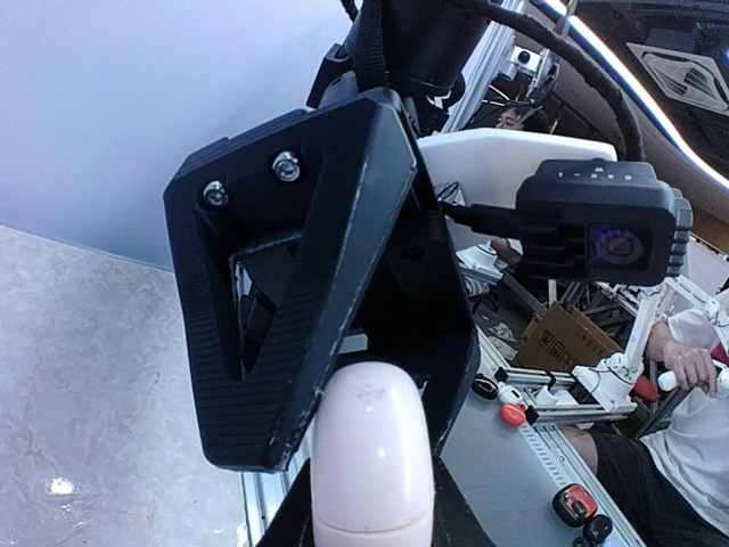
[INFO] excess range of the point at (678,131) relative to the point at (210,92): 258.0 centimeters
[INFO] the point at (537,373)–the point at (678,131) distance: 411.2 centimeters
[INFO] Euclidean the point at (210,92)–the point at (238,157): 58.1 centimeters
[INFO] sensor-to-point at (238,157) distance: 9.7 centimeters
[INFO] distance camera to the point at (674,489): 58.5 centimeters
